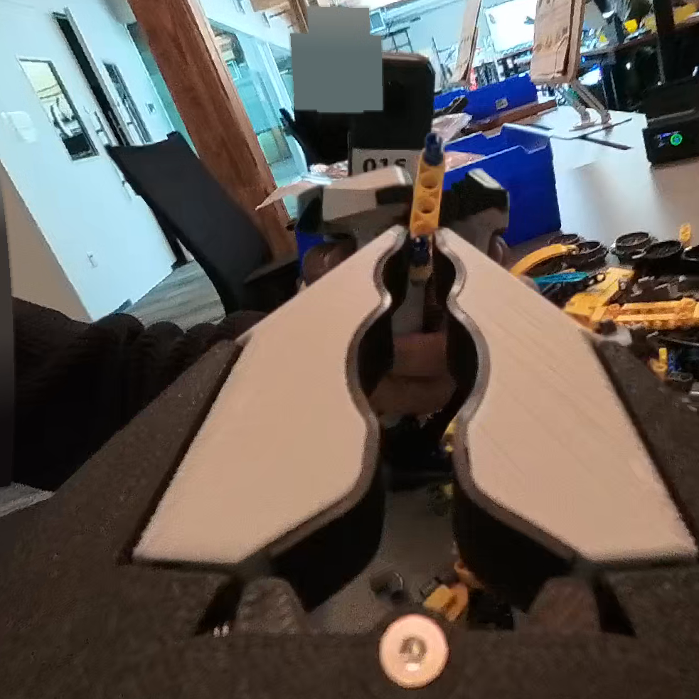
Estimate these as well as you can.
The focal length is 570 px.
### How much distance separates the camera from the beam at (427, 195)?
139 mm.

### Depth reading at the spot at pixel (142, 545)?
72 mm.

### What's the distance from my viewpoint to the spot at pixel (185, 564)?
70 mm.

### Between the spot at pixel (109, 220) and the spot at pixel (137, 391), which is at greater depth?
The spot at pixel (109, 220).

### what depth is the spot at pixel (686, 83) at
652 mm.

